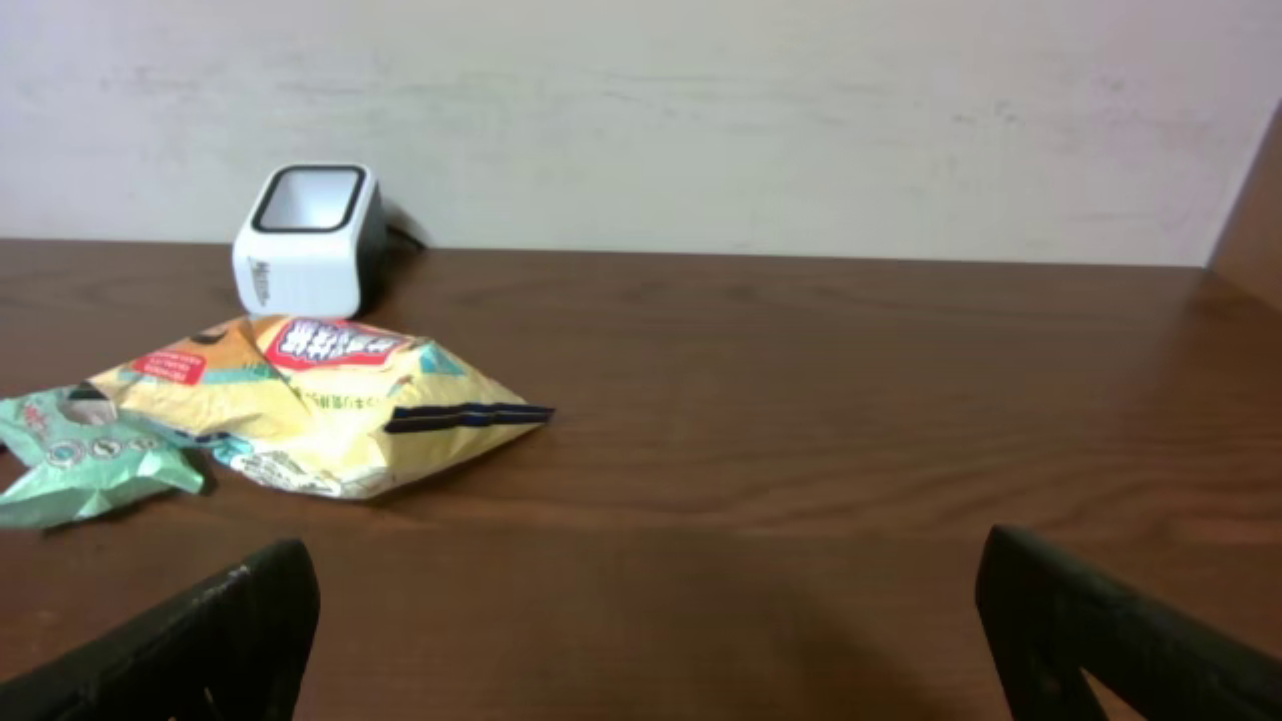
Q: real length of the white-and-yellow plastic snack bag?
1) 123 mm
2) 223 mm
A: 2
Q: What's the spatial distance between the teal wrapper located at <101, 461> and the white-and-yellow plastic snack bag located at <335, 407>?
1) 111 mm
2) 70 mm
A: 1
